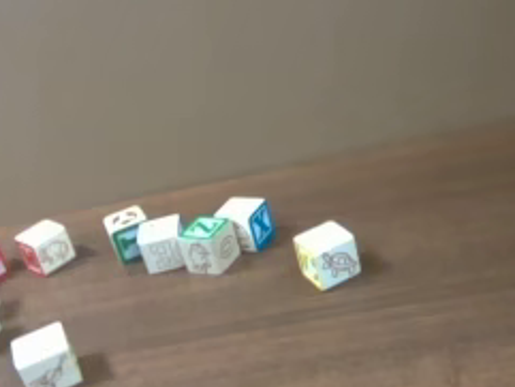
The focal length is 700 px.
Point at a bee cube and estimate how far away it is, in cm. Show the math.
Position in the image: (325, 244)
Edges: (316, 227), (340, 284)
Size in the image = √((340 − 316)² + (284 − 227)²) = 62 px
True size ≈ 4.0 cm
Distance = focal length × true size / size in the image = 700 × 4.0 / 62 = 45.2 cm
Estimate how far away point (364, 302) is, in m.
0.430
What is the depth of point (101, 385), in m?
0.409
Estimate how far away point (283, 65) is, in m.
0.600
